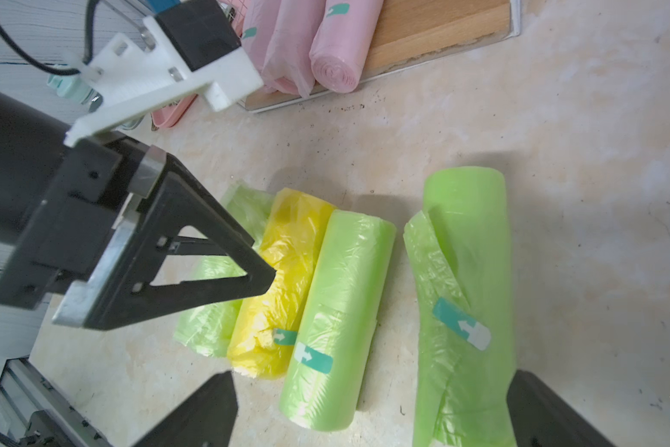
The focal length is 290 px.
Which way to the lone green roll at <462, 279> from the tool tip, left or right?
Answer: Right, that's it.
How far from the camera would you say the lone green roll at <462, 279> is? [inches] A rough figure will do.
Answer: It's about 6 in away.
